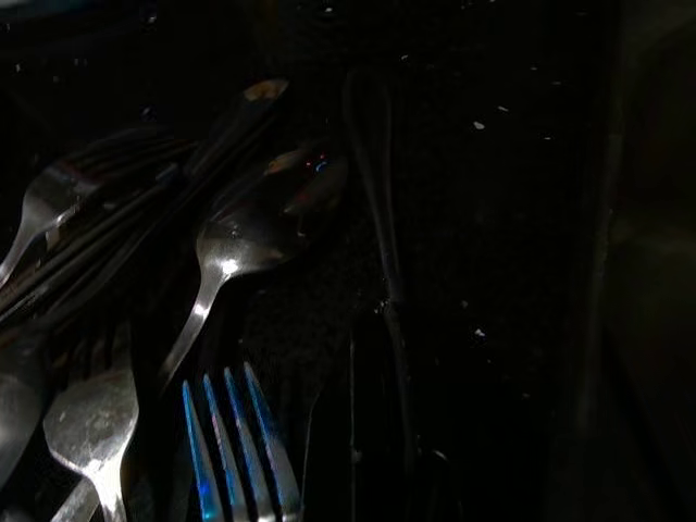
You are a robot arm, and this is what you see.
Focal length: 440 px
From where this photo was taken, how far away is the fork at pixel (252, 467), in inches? 3.3 in.
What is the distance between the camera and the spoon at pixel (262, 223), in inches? 4.8 in.
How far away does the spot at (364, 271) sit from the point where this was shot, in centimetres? 11.7 cm.
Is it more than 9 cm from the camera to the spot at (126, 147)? Yes.
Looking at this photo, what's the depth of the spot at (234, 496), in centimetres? 8.0 cm.
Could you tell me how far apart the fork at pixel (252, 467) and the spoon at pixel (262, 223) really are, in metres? 0.063 m.
